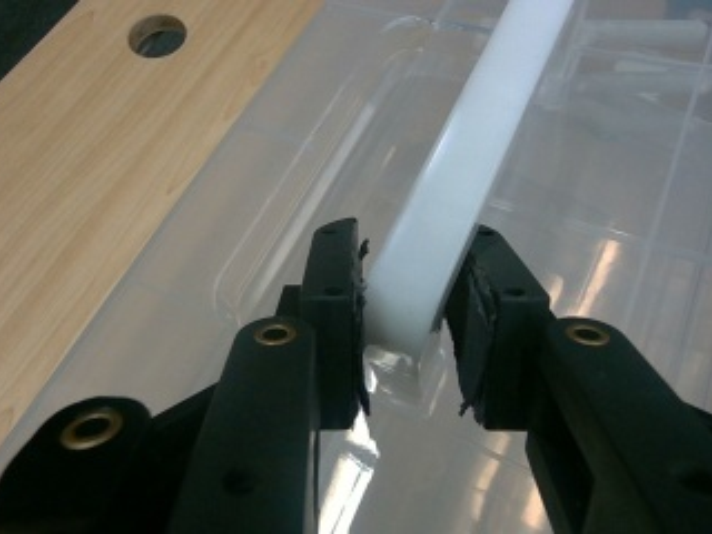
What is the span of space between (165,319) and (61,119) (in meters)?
0.195

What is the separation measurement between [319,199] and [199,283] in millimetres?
104

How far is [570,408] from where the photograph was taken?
6.6cm

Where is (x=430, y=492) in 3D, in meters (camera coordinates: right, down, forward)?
(0.045, 0.135, 0.286)

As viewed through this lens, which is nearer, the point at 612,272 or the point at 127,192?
the point at 612,272

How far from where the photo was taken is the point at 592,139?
1.219 feet

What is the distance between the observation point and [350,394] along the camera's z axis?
8.7cm

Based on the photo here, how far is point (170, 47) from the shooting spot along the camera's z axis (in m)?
0.415

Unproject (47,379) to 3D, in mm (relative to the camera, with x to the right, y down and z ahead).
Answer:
(-198, 72, 313)

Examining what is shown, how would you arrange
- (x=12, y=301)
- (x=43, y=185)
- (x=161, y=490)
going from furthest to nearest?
(x=43, y=185), (x=12, y=301), (x=161, y=490)

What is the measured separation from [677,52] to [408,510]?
428 mm

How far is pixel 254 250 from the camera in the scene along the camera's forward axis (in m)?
0.343

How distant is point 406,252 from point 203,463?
5.9cm

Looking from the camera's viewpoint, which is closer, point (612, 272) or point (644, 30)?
point (612, 272)

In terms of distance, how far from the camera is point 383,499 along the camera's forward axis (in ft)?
0.935

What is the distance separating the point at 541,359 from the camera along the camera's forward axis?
0.254ft

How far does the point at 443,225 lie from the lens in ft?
0.328
